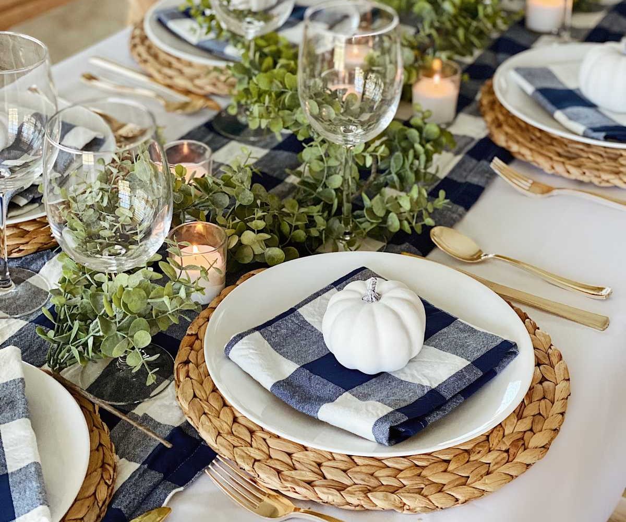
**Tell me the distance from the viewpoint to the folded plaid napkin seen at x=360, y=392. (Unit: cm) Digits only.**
90.5

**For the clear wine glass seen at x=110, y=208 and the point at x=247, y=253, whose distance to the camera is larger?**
point at x=247, y=253

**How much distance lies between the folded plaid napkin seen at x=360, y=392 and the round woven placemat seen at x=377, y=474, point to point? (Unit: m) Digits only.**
0.068

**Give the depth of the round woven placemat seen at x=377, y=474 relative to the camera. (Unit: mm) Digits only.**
867

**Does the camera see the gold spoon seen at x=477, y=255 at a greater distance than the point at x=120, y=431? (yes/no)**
yes

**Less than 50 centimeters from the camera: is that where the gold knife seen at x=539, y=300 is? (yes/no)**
no

